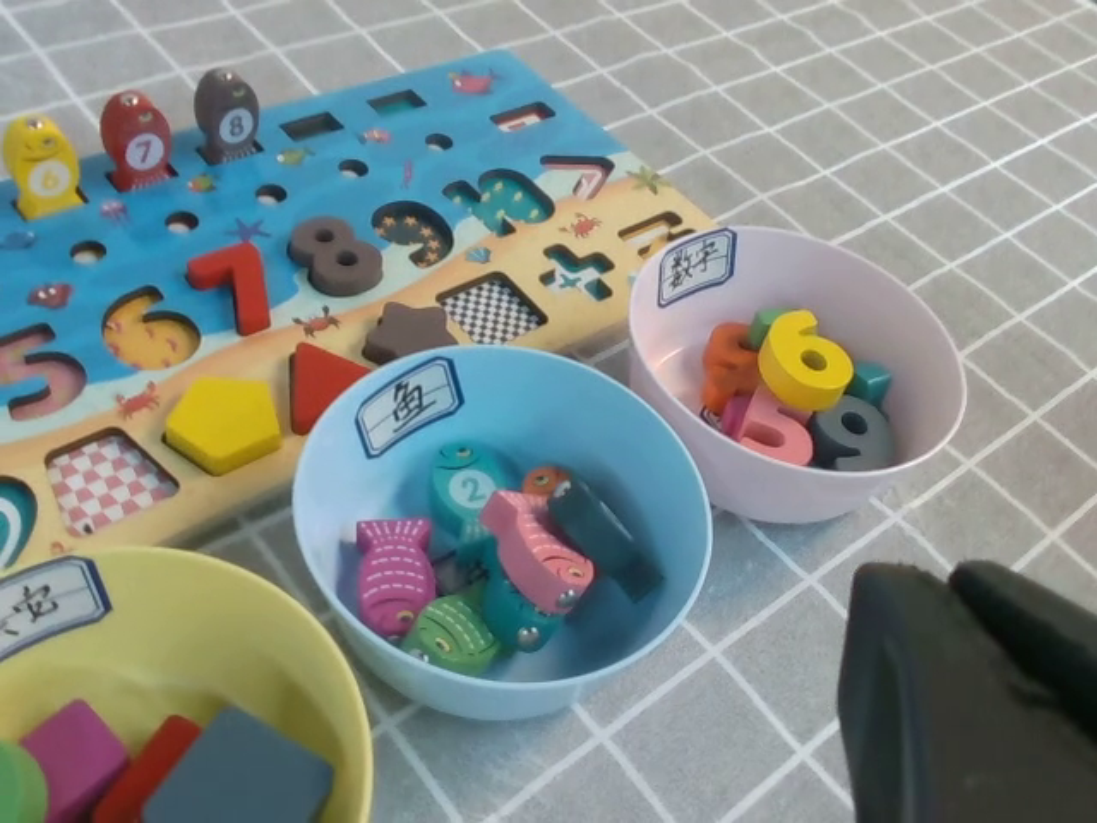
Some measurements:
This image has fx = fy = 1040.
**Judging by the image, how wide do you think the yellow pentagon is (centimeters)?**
3.4

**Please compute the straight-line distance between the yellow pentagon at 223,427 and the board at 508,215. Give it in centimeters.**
16.5

